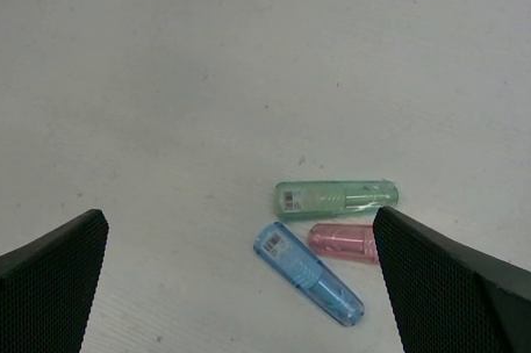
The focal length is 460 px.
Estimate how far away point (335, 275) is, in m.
0.30
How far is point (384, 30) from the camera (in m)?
0.35
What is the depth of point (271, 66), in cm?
35.7
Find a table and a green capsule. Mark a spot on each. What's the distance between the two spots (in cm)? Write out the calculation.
Table: pixel (212, 44), depth ~ 36.8 cm
Green capsule: pixel (336, 197), depth ~ 31.1 cm
Gap in the image plane ~ 14.8 cm
Depth gap = 36.8 - 31.1 = 5.7 cm
Total distance = sqrt(gap in the image plane**2 + depth gap**2) = sqrt(14.8**2 + 5.7**2) = 15.9 cm
